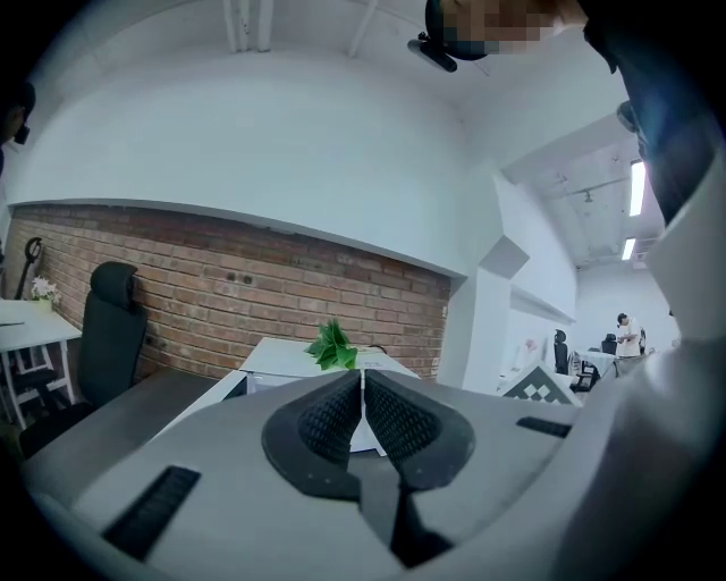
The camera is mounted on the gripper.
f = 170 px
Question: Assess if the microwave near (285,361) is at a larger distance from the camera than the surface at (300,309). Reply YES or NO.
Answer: NO.

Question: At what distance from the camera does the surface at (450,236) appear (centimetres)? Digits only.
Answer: 84.0

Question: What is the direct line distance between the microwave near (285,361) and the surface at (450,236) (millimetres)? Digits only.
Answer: 931

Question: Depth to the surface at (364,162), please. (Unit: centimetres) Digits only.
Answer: 68.2

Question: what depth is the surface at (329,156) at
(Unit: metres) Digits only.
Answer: 0.625

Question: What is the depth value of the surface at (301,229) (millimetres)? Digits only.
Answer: 615

